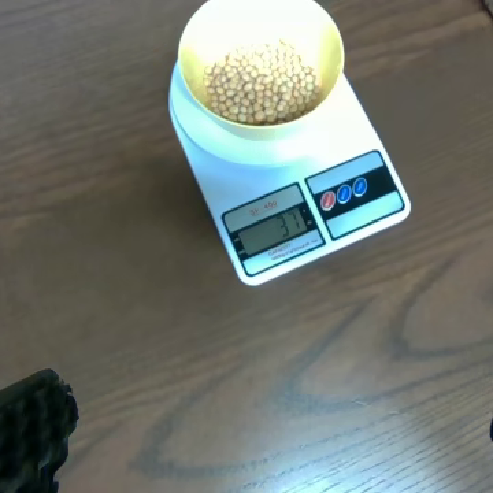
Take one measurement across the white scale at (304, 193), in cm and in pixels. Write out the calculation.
True size ~ 14.9 cm
Opposite edges: (198, 183), (362, 111)
Apparent size = sqrt((362 - 198)**2 + (183 - 111)**2) = 179 px
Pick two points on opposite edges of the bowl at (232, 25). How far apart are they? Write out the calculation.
True size ~ 11.7 cm
Opposite edges: (180, 69), (343, 69)
Apparent size = 343 - 180 = 163 px
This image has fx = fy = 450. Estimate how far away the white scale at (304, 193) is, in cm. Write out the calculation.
Depth = focal length * true size / apparent size = 450 * 14.9 / 179 = 37.5 cm
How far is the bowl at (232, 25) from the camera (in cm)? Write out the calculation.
Depth = focal length * true size / apparent size = 450 * 11.7 / 163 = 32.3 cm
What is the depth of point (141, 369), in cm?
34.1
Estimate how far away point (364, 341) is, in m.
0.350
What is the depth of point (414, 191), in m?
0.382
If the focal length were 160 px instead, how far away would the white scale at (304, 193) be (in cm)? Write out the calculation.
Depth = focal length * true size / apparent size = 160 * 14.9 / 179 = 13.3 cm
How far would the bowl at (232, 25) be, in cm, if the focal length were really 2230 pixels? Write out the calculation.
Depth = focal length * true size / apparent size = 2230 * 11.7 / 163 = 160.1 cm
